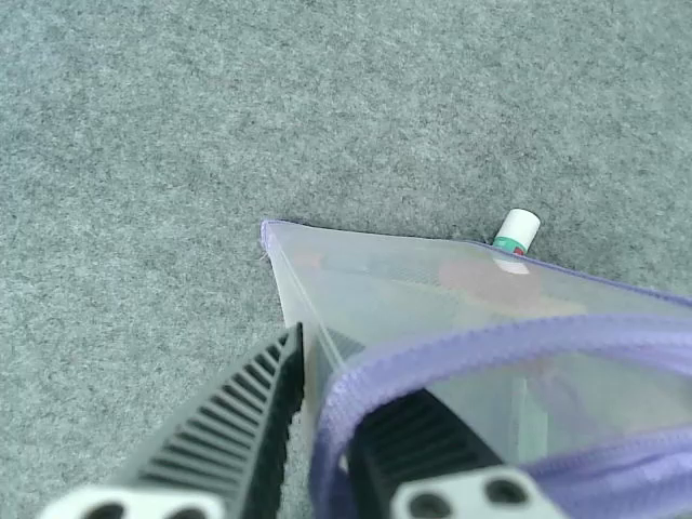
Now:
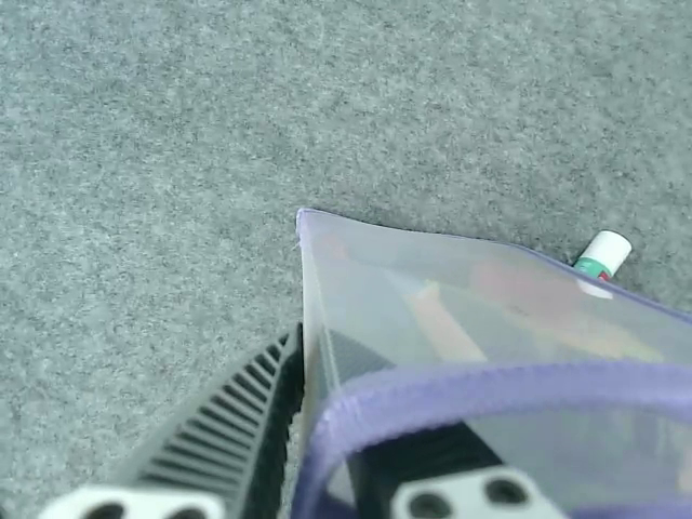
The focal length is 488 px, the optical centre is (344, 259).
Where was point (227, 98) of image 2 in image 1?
[136, 133]
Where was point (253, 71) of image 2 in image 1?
[158, 104]
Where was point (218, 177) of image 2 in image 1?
[137, 211]
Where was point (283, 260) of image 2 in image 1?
[212, 282]
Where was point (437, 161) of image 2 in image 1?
[349, 166]
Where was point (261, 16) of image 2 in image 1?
[159, 51]
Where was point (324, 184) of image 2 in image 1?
[243, 203]
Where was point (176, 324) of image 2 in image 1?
[112, 362]
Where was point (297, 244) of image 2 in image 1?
[224, 265]
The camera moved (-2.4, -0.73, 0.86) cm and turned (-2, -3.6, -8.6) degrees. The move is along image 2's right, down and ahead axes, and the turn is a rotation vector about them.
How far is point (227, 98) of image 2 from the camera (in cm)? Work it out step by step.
Same point in image 1: (136, 133)
Lens distortion: small
Corrected for the turn = (136, 133) rotated by (2, 3.6, 8.6) degrees = (191, 91)
Shift in x = 191 - 227 = -36 px
Pixels from centre = 191 - 344 = -153 px
Depth = (focal length * move right - pixels from centre * move ahead) / shift = (488 * (-2.4) - (-153) * 0.86) / (-36) = (-1171.2 - (-131.58)) / (-36) = -1039.62 / (-36) = 28.9 cm
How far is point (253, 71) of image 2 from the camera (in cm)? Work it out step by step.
Same point in image 1: (158, 104)
Lens distortion: small
Corrected for the turn = (158, 104) rotated by (2, 3.6, 8.6) degrees = (216, 65)
Shift in x = 216 - 253 = -37 px
Pixels from centre = 216 - 344 = -128 px
Depth = (focal length * move right - pixels from centre * move ahead) / shift = (488 * (-2.4) - (-128) * 0.86) / (-37) = (-1171.2 - (-110.08)) / (-37) = -1061.12 / (-37) = 28.7 cm
